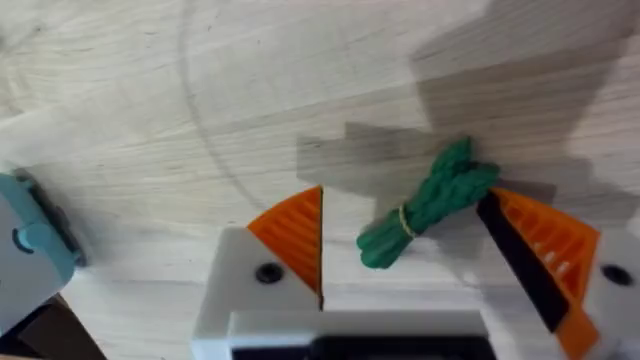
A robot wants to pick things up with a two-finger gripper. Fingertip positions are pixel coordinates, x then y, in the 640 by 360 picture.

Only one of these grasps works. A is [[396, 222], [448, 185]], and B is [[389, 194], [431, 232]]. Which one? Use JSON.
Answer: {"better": "B", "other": "too_narrow"}

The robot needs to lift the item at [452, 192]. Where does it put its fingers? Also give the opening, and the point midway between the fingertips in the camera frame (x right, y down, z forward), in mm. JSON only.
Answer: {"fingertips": [[393, 184], [448, 225]], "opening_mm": 41, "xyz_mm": [62, 13, 217]}

